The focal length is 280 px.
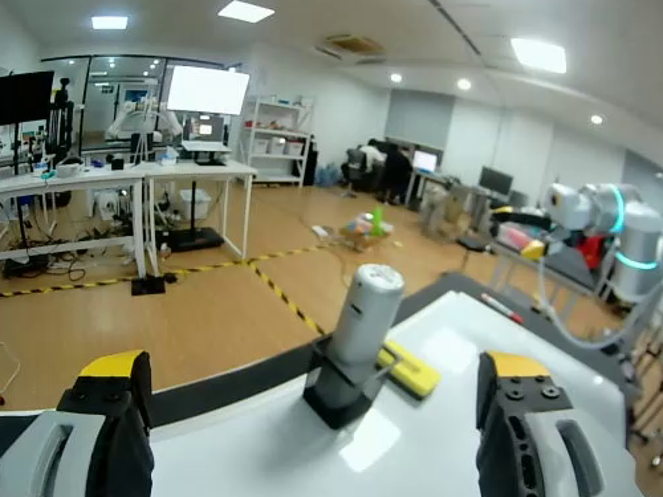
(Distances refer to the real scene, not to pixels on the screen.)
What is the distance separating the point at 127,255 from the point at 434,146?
16.290ft

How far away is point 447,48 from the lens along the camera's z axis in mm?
2722

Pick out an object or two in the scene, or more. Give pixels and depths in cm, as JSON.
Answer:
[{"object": "probe", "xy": [362, 309], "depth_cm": 24.2}, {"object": "eraser", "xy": [414, 371], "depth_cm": 36.9}]

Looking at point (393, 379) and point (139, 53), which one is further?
point (139, 53)

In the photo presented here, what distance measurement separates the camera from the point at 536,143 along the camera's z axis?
3.397m

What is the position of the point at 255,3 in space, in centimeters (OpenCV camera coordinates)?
(-86.6, -289.7, 228.1)

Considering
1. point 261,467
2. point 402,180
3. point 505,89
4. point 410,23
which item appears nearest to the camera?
point 261,467

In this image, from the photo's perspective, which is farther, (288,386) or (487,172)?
(487,172)

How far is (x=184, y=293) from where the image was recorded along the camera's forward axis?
1.623 meters

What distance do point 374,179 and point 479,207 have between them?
6.720 feet

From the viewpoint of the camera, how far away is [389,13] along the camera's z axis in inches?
87.59

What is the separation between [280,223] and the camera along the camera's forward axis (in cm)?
312.7

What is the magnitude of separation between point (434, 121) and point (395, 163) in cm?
112.7

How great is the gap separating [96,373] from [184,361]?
1.371 meters

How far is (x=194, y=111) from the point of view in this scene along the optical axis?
1.778 meters

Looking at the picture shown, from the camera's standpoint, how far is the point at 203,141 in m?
1.950

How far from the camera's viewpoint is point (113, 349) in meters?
1.033

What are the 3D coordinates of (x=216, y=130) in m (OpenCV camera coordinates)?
(-0.916, -0.944, 1.980)
